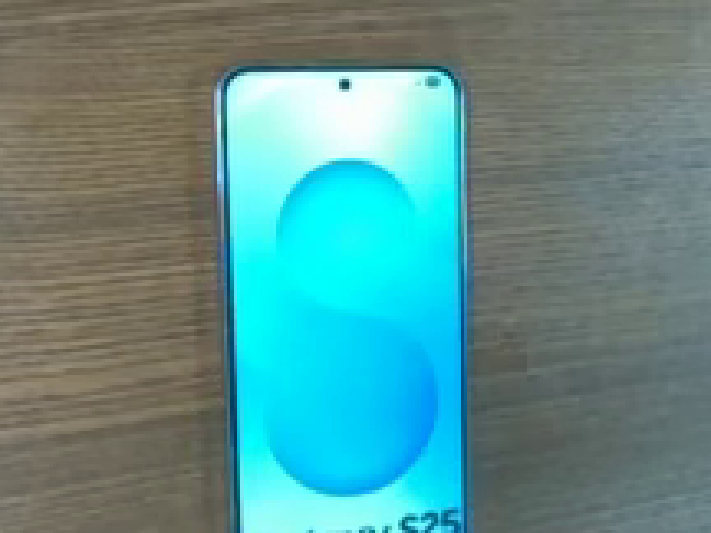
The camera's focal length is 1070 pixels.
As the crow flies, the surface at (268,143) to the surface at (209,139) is 0.7 inches.
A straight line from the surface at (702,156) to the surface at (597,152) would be 1.6 inches long.
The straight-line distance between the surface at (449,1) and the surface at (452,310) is 3.6 inches.
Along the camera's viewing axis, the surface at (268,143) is 11.3 inches out.
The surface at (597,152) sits 13.0 inches from the camera.
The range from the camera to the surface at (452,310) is 12.2 inches.
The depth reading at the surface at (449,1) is 12.2 inches.
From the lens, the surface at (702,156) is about 13.5 inches away.
